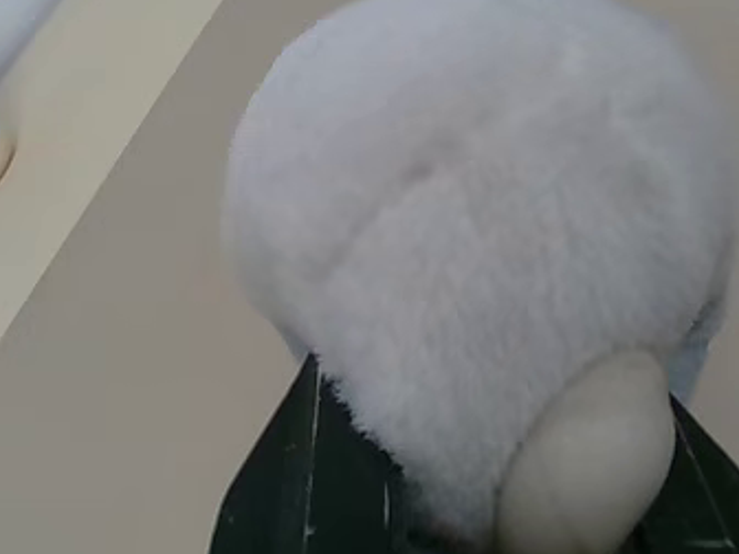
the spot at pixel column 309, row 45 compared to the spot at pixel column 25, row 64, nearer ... spot at pixel column 309, row 45
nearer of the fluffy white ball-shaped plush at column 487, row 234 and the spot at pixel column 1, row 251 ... fluffy white ball-shaped plush at column 487, row 234
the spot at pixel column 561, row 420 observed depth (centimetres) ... 6.2
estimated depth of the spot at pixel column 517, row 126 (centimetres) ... 6.9
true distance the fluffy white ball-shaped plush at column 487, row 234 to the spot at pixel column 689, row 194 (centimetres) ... 1.7
